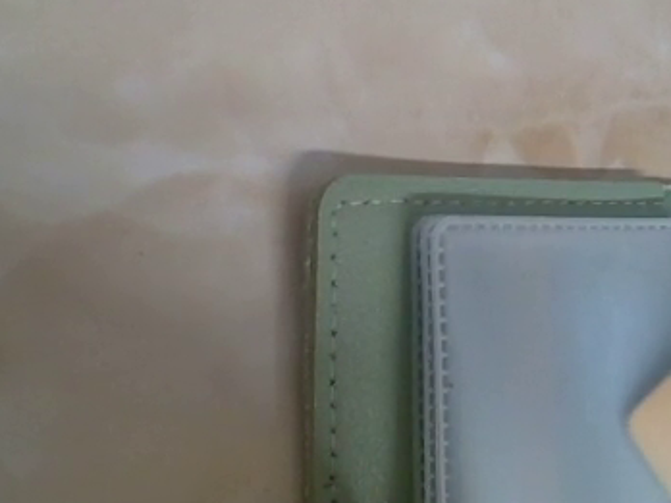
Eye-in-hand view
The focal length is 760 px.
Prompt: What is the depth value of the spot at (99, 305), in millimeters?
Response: 83 mm

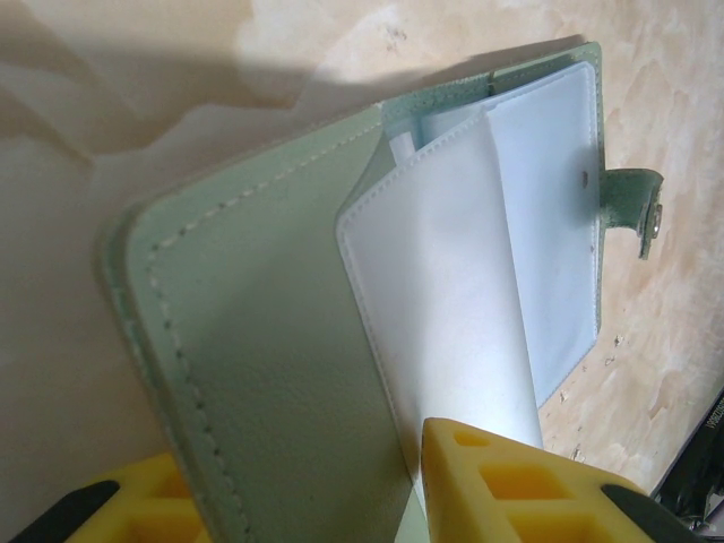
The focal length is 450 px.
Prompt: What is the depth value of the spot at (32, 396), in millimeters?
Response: 63 mm

